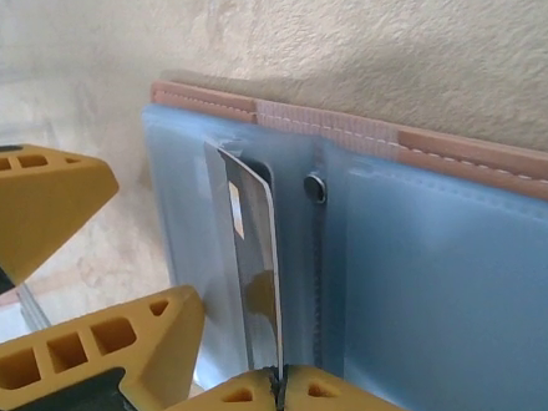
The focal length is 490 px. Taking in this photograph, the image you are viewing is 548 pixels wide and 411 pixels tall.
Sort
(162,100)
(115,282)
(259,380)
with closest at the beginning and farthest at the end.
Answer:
1. (259,380)
2. (162,100)
3. (115,282)

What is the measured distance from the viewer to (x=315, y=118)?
0.352 ft

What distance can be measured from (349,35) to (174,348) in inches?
3.59

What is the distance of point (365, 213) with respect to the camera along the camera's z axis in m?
0.099

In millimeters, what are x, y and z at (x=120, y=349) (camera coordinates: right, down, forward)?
(-39, 36, 123)

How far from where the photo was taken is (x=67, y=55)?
0.783ft

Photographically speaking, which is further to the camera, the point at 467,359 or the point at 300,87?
the point at 300,87

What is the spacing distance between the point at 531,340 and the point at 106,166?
170mm

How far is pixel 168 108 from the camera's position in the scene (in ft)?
0.513

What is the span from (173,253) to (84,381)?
2.47 inches

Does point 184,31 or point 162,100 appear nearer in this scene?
point 184,31

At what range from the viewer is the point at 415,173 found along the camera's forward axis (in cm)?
8.7

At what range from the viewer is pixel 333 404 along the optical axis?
7.5 centimetres

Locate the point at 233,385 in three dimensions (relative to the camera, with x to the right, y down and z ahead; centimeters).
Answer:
(-0.7, 3.0, 8.2)

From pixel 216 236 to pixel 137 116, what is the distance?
76 mm

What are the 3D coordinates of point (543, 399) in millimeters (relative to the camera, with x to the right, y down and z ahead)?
(43, 31, 76)

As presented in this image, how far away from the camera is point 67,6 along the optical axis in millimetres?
221

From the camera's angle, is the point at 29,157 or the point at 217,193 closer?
the point at 217,193

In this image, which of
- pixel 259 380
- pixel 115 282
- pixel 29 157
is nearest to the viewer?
pixel 259 380

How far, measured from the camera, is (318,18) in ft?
0.327

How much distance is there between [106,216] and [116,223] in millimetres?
12

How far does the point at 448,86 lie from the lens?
8.0 cm

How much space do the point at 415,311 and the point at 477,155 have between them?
3.3cm
